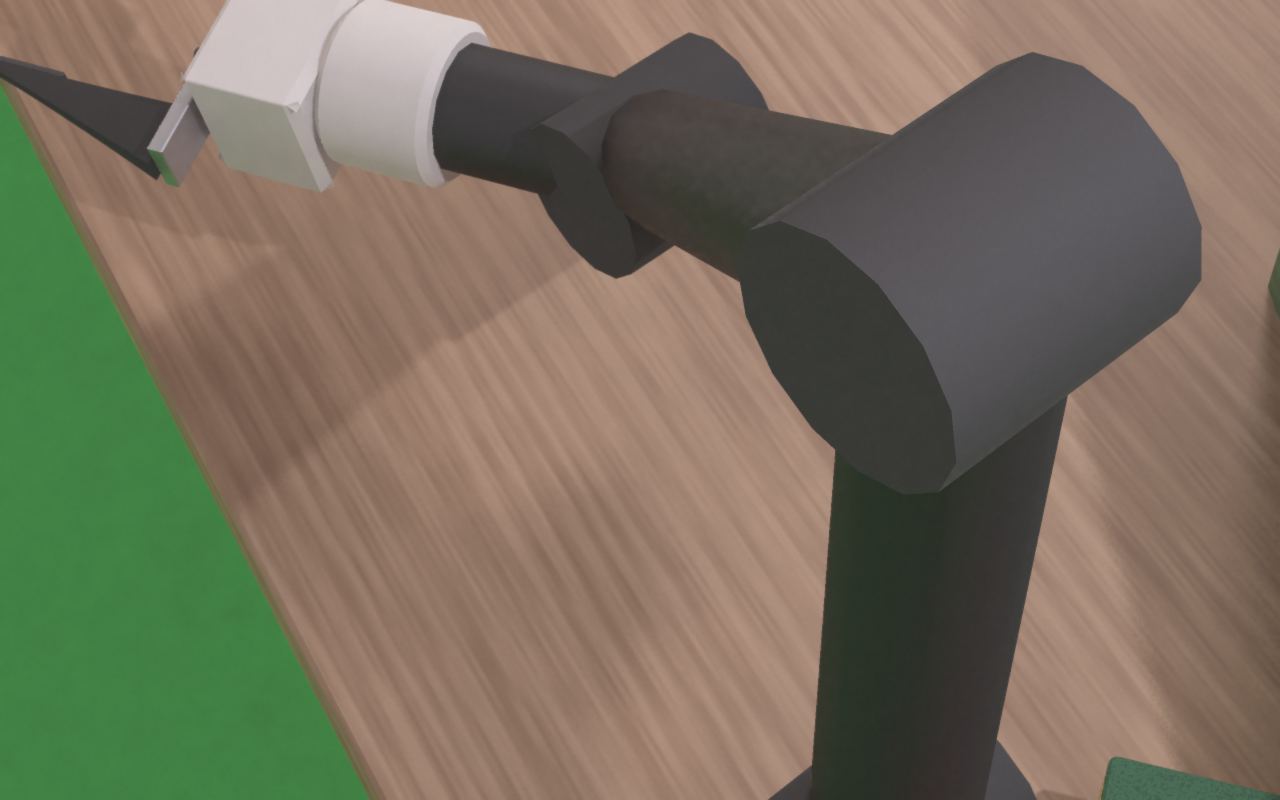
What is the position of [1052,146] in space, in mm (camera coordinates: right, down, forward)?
(72, -44, 413)

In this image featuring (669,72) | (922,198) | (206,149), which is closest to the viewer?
(922,198)

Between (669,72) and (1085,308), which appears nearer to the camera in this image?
(1085,308)

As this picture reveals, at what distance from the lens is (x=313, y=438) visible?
837mm

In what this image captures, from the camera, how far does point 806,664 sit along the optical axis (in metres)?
0.778

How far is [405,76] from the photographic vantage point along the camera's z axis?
770 millimetres

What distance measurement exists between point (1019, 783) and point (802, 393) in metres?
0.208

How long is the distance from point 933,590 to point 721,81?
0.312 meters

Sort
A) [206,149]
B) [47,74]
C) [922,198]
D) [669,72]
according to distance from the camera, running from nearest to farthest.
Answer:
1. [922,198]
2. [669,72]
3. [47,74]
4. [206,149]

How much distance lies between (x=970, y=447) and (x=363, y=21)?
1.391ft

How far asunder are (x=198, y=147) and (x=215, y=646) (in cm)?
97.1

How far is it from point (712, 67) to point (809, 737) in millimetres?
219

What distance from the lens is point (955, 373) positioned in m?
0.399

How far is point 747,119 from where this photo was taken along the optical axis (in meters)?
0.586

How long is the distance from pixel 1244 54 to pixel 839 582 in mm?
508

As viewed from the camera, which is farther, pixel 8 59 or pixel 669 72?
pixel 8 59

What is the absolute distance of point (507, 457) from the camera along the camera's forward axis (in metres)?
0.830

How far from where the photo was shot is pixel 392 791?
754 mm

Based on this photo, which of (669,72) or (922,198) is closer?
(922,198)

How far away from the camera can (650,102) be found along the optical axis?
715 millimetres

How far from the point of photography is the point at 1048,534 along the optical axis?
80.6 cm

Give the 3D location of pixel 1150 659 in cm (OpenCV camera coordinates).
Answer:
(16.9, 8.6, 77.6)

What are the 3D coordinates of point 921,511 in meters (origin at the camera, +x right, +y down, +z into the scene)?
(0.055, 0.022, 0.460)
